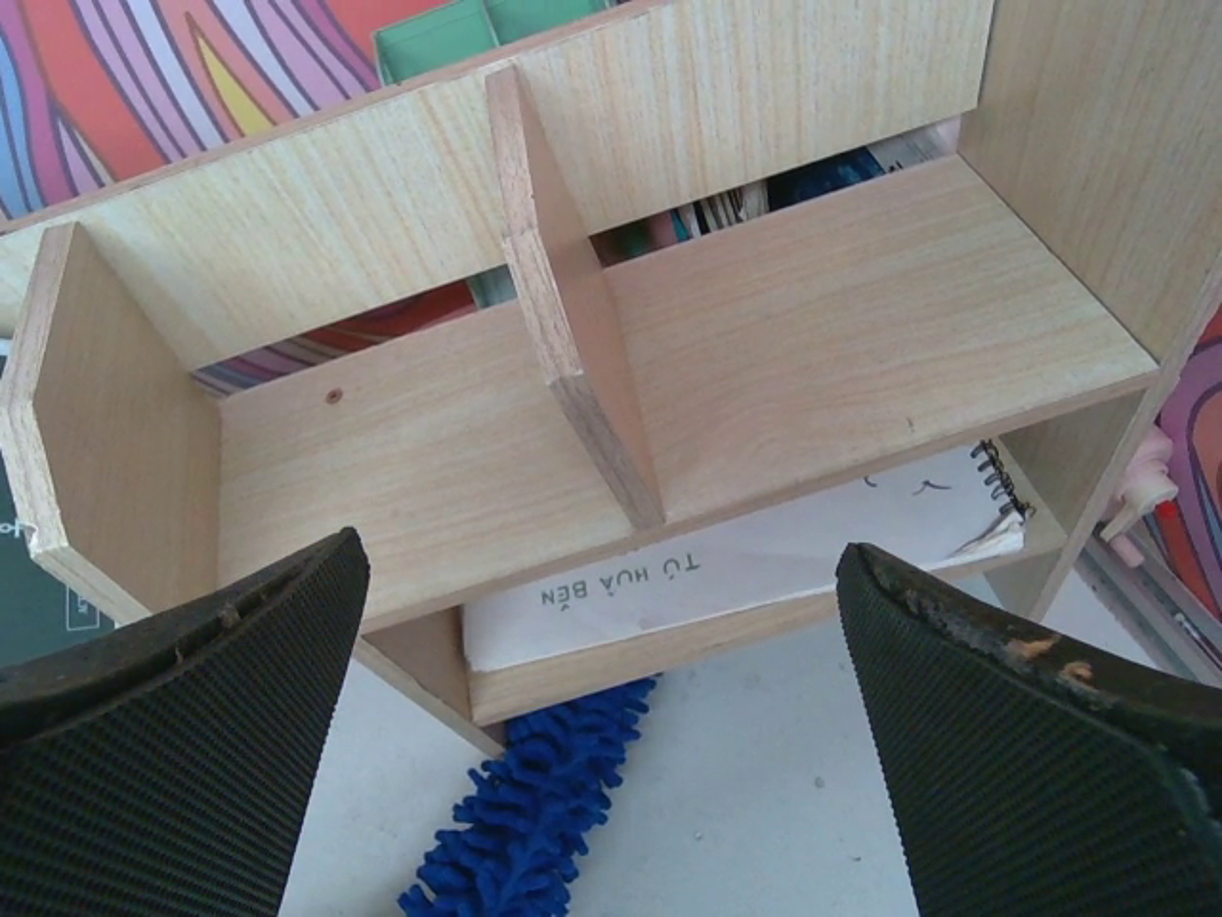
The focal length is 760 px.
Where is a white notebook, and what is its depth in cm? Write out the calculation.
Location: (930, 511)
Endpoints: (464, 618), (1013, 493)
Apparent size = sqrt((1013 - 464)^2 + (618 - 493)^2) = 563 px
Real size: about 28.2 cm
Distance = focal length * real size / apparent size = 760 * 28.2 / 563 = 38.1 cm
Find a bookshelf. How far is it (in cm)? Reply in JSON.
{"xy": [1016, 287], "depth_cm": 29.9}
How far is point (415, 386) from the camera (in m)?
0.34
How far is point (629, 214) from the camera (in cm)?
33.0
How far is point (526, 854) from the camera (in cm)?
40.1
